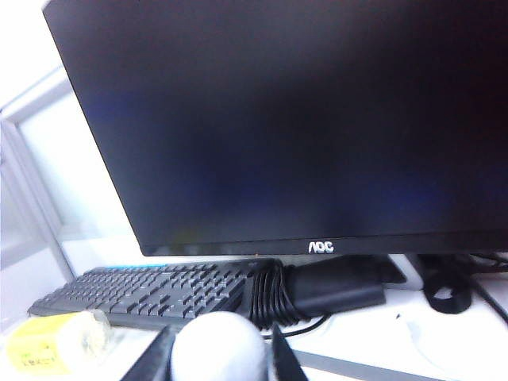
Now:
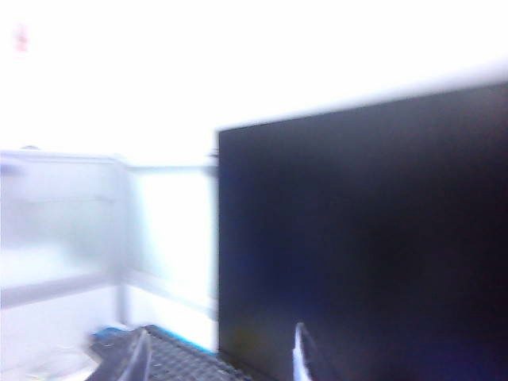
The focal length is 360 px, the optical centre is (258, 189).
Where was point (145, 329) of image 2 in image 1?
[88, 273]
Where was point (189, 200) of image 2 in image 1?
[79, 123]
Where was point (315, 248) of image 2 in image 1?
[183, 85]
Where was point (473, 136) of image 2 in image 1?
out of view
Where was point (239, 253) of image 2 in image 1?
[122, 136]
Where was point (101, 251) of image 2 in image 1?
[19, 217]
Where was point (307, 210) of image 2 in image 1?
[161, 45]
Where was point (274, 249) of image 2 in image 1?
[149, 111]
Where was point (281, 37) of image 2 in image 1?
out of view
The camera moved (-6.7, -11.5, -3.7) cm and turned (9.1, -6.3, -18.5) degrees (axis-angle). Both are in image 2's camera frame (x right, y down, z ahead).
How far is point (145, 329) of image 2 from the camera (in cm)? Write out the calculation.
Same point in image 1: (88, 273)
Lens distortion: small
With the camera's turn undone = (88, 273) rotated by (-9.1, 6.3, 18.5) degrees = (102, 277)
Disparity in y = 277 − 329 = -52 px
Pixels from centre = 277 − 189 = 88 px
Depth = (focal length × move down − pixels from centre × move ahead) / disparity = (360 × (-11.5) − 88 × (-3.7)) / (-52) = (-4140 − (-325.6)) / (-52) = -3814.4 / (-52) = 73.4 cm
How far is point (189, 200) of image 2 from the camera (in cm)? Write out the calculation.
Same point in image 1: (79, 123)
Lens distortion: small
With the camera's turn undone = (79, 123) rotated by (-9.1, 6.3, 18.5) degrees = (148, 138)
Disparity in y = 138 − 200 = -62 px
Pixels from centre = 138 − 189 = -51 px
Depth = (focal length × move down − pixels from centre × move ahead) / disparity = (360 × (-11.5) − (-51) × (-3.7)) / (-62) = (-4140 − 188.7) / (-62) = -4328.7 / (-62) = 69.8 cm
